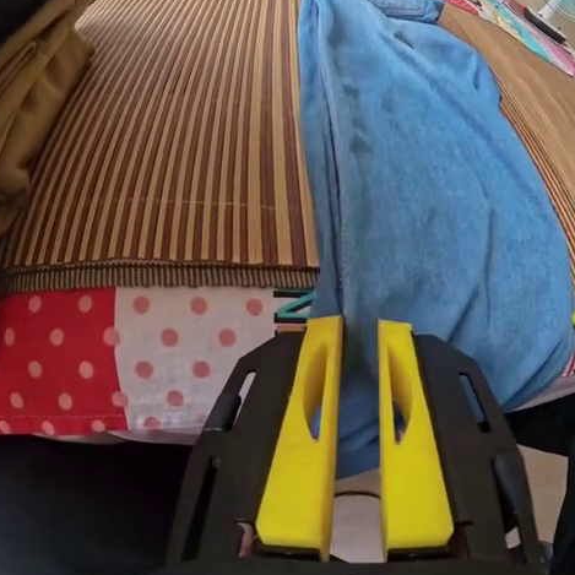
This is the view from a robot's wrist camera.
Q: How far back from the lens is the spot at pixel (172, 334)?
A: About 21.4 centimetres
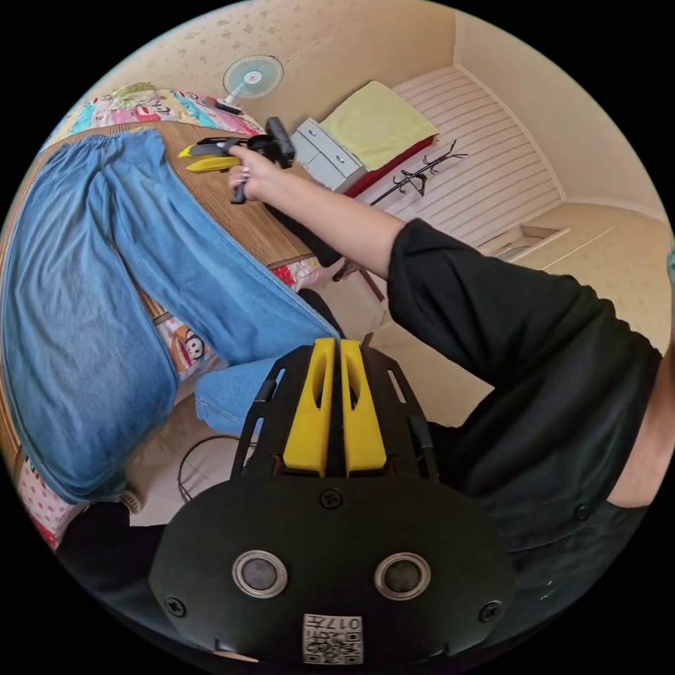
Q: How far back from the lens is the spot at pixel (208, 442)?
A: About 84.5 centimetres
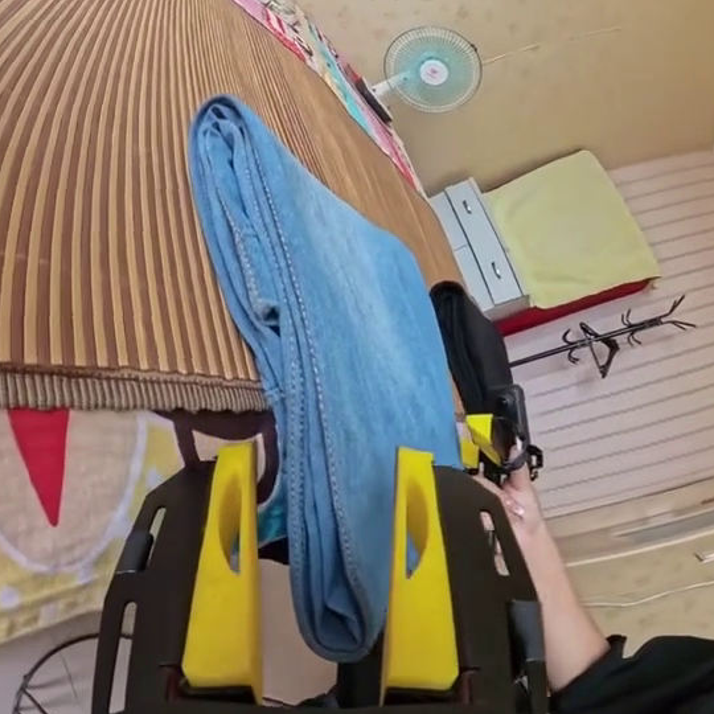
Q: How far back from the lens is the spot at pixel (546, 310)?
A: About 259.2 centimetres
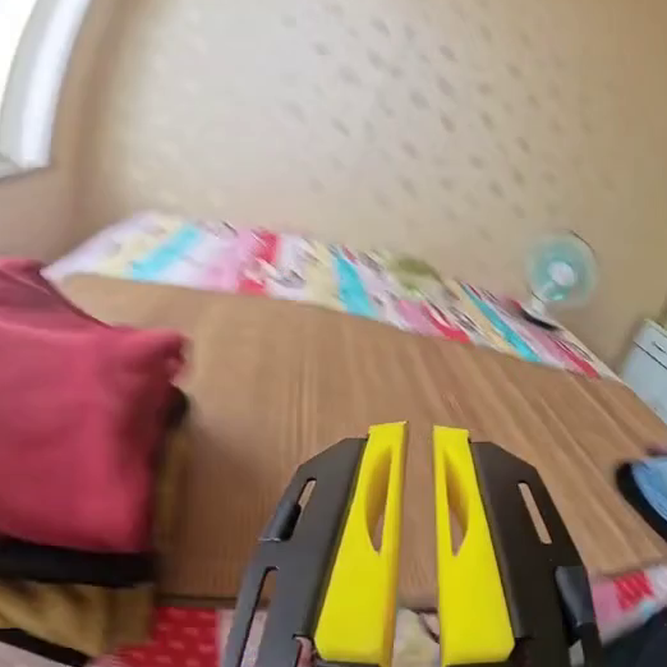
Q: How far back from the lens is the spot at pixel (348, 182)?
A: About 175.4 centimetres
